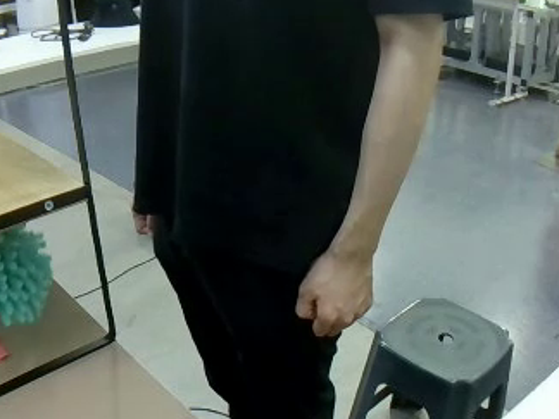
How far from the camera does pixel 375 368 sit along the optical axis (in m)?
1.295

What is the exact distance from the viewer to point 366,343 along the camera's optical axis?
1904mm

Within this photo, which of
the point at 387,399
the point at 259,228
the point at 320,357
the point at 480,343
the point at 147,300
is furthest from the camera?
the point at 147,300

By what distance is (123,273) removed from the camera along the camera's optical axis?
2.288m

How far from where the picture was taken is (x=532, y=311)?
210.8 centimetres

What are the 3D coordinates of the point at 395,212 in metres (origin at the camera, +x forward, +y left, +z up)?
(2.791, -0.528, -0.010)

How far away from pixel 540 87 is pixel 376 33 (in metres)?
4.590

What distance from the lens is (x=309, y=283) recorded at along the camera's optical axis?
0.699 metres

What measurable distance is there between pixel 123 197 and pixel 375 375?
1.935 metres

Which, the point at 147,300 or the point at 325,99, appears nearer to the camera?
the point at 325,99

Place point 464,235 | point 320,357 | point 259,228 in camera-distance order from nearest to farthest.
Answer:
point 259,228 < point 320,357 < point 464,235

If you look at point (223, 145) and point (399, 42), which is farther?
point (223, 145)

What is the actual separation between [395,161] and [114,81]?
4.325 meters

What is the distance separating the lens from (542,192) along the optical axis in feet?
10.001

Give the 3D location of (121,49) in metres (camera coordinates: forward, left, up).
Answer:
(1.945, 0.505, 0.533)

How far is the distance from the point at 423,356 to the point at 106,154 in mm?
2598

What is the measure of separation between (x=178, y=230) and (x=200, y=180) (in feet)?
0.275

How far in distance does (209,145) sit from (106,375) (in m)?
0.289

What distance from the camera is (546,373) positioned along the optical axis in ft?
5.921

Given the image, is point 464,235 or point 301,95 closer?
point 301,95

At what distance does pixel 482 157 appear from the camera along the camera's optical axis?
11.295ft

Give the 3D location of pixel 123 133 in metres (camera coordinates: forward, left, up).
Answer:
(3.653, 0.931, 0.470)

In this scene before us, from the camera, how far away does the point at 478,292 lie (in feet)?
7.284
